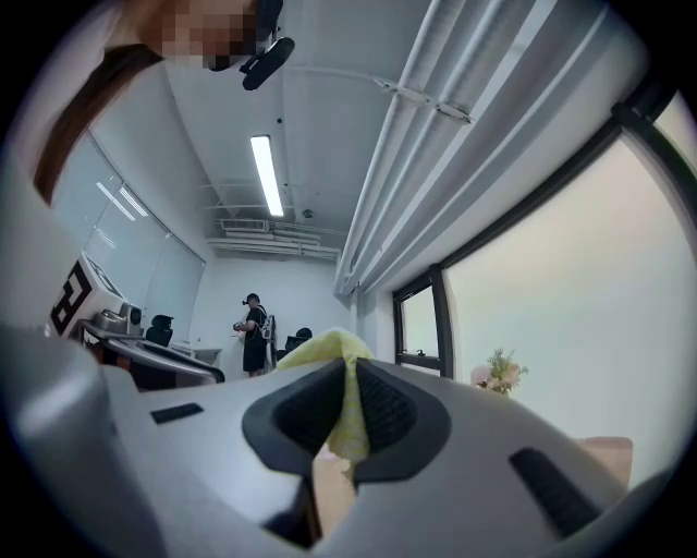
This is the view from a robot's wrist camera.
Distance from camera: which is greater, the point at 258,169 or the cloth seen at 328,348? the point at 258,169
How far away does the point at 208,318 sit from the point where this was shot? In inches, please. 99.4 inches
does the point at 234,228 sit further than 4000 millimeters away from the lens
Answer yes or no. no
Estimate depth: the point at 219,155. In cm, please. 168.9 centimeters
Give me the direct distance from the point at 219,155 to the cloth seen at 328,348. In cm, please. 310.5 centimeters
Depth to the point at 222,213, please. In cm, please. 271.0 centimeters
